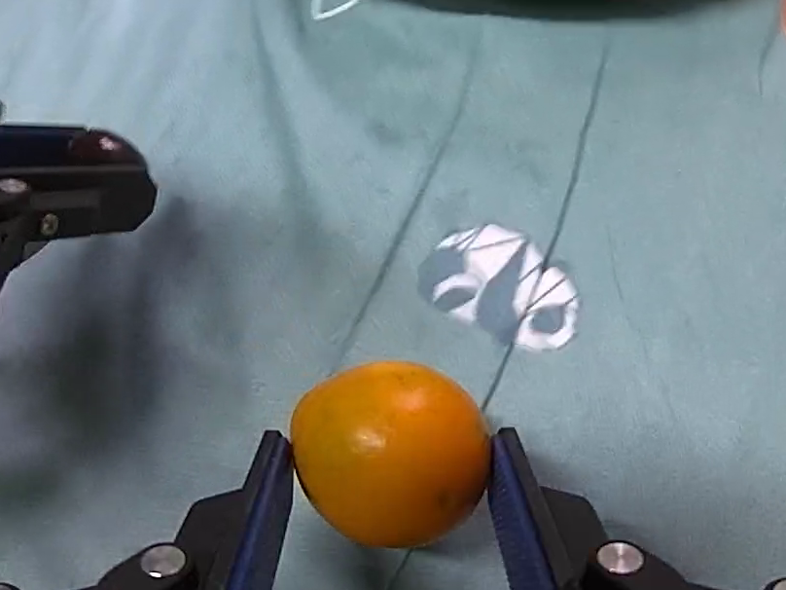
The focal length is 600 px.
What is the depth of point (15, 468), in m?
0.168
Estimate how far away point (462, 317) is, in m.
0.163
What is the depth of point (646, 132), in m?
0.175
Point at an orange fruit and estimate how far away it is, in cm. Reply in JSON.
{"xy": [388, 439], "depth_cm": 10.3}
